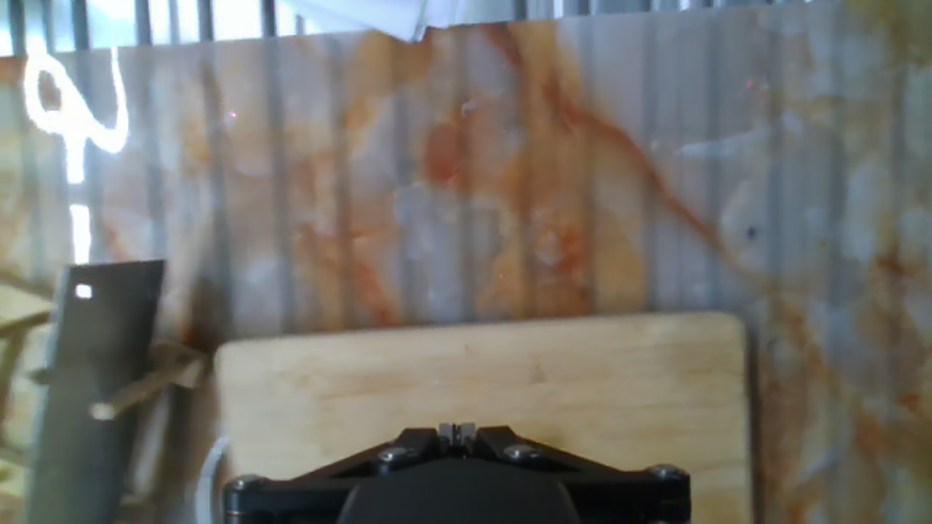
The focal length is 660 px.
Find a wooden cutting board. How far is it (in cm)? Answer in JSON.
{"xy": [616, 387], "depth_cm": 41.9}
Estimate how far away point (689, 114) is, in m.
0.42
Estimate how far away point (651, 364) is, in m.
0.42
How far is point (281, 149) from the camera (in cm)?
42.2
